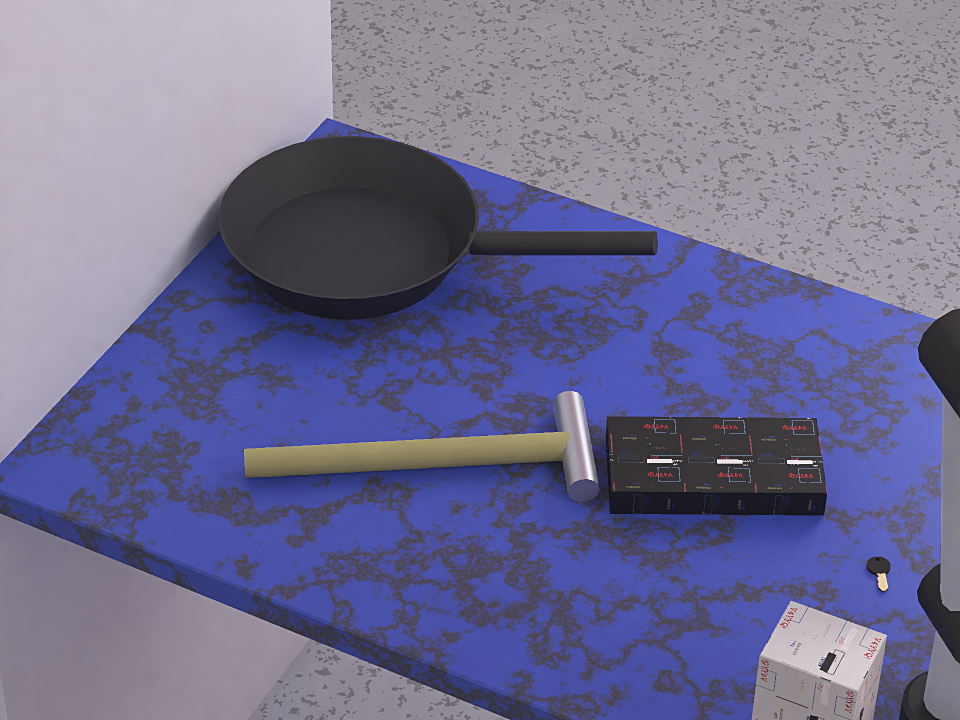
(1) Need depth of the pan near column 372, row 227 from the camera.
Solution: 2.60 m
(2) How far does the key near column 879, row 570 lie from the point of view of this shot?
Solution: 2.28 m
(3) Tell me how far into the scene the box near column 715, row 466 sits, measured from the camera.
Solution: 2.33 m
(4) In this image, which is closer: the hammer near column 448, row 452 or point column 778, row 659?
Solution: Point column 778, row 659
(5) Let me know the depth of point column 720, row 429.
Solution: 2.36 m
